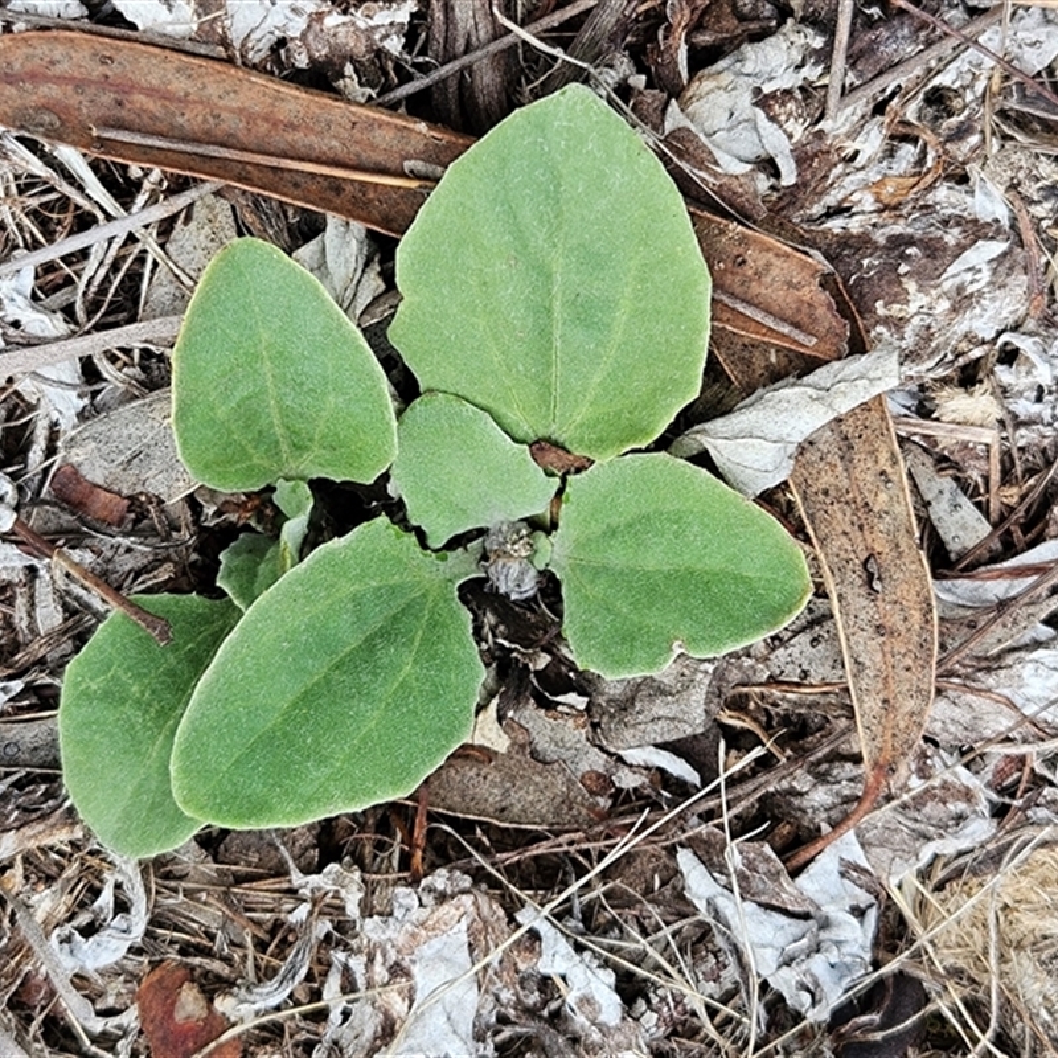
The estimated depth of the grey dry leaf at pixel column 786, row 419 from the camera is 302 millimeters.
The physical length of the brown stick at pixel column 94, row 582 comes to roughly 34 millimeters.
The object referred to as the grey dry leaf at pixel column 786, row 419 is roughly 43 millimeters long.
